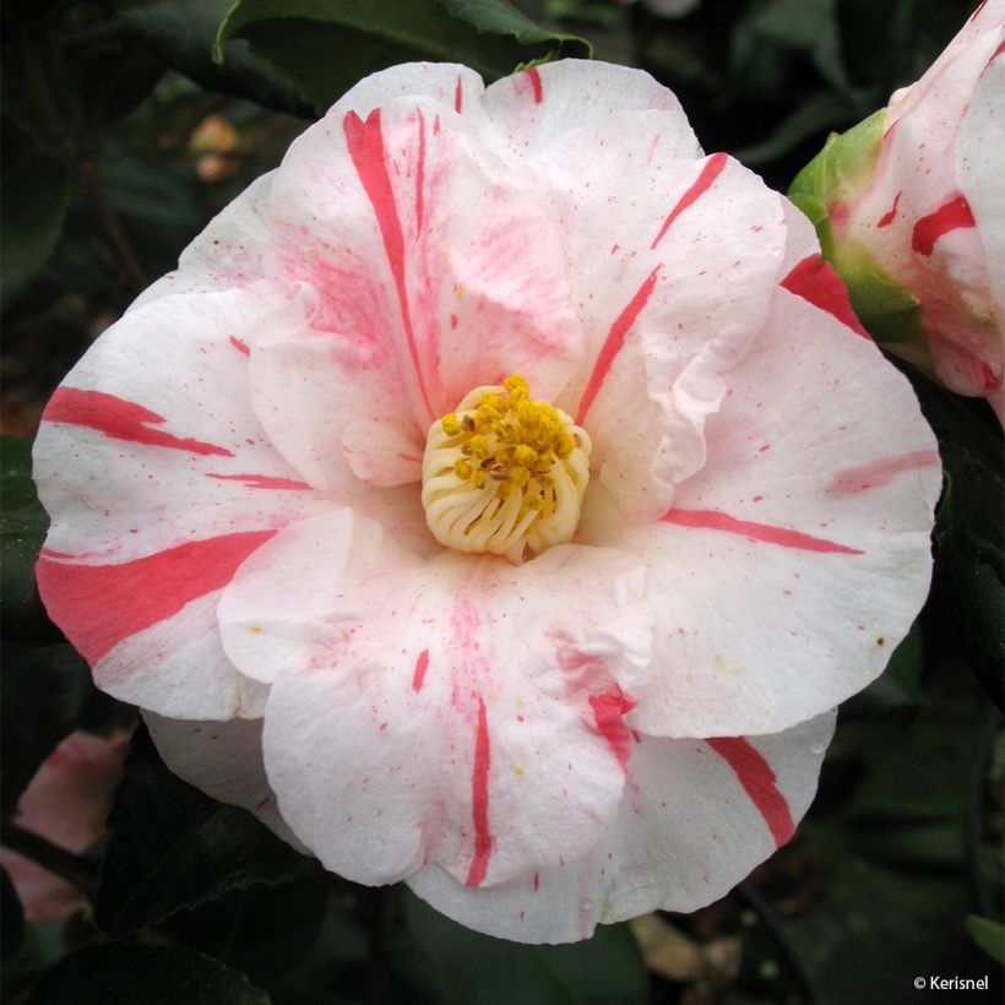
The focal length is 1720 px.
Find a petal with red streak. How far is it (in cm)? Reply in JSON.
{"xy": [444, 723], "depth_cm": 18.1}
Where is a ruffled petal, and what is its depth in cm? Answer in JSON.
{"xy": [786, 536], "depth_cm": 18.6}
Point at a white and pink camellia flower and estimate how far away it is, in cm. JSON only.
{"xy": [495, 503], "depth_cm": 20.5}
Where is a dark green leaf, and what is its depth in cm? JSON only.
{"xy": [180, 847], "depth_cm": 23.0}
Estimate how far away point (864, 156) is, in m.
0.21
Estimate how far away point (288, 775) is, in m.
0.18
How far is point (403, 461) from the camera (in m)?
0.21
